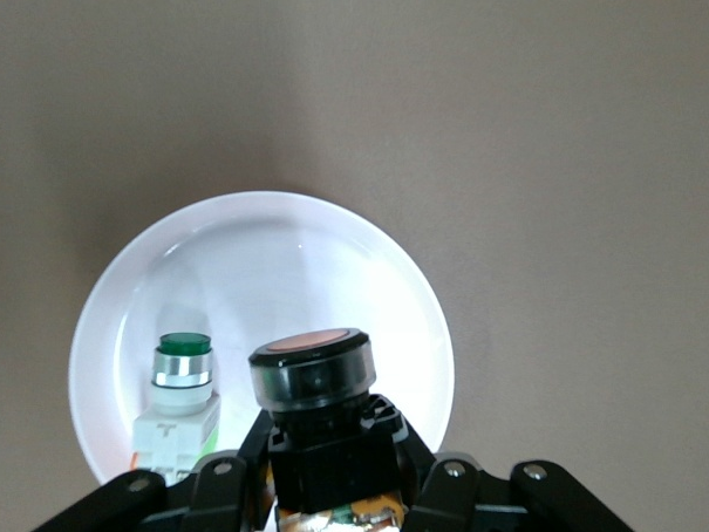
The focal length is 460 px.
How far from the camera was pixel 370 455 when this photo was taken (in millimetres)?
116

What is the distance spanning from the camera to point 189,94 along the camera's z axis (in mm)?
225

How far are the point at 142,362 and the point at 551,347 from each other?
0.213 meters

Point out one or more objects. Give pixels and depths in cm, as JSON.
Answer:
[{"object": "orange switch", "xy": [312, 373], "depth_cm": 11.6}]

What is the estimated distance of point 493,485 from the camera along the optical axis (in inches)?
4.19

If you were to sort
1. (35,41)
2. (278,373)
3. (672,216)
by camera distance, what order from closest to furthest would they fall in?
(278,373) → (35,41) → (672,216)

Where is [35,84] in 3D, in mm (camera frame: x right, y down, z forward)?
(-154, -88, 220)

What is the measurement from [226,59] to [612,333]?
0.251 meters

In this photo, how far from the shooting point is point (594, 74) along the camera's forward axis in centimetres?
23.7

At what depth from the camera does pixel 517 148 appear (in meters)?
0.237

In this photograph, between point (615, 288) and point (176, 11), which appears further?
point (615, 288)

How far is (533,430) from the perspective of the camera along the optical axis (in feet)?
0.816

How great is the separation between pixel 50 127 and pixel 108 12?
0.205ft

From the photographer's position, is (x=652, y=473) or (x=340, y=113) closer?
(x=340, y=113)

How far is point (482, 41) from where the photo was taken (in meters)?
0.232

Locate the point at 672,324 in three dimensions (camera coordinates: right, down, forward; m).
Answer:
(0.179, 0.033, 0.249)

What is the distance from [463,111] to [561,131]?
0.055 metres

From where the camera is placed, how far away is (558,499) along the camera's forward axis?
96 millimetres
